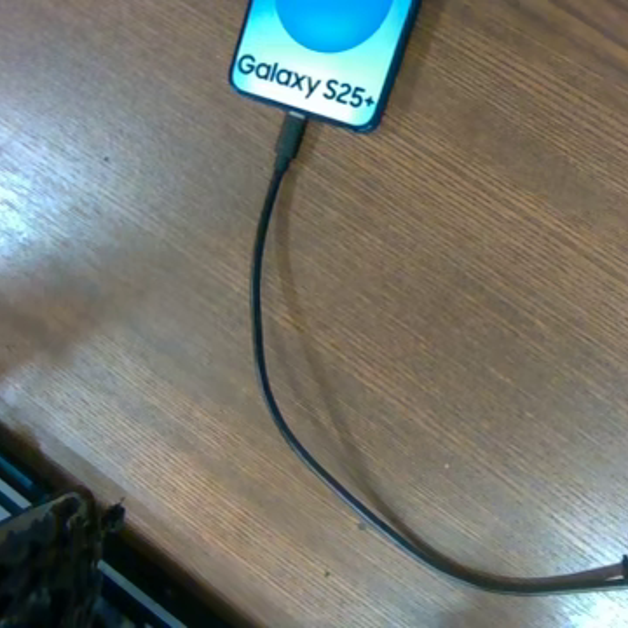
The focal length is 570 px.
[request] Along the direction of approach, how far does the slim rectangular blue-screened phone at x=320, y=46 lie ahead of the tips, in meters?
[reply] 0.203
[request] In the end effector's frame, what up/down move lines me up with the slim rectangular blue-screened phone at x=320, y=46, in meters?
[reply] up 0.075
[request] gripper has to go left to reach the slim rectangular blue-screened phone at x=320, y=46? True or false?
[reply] True.
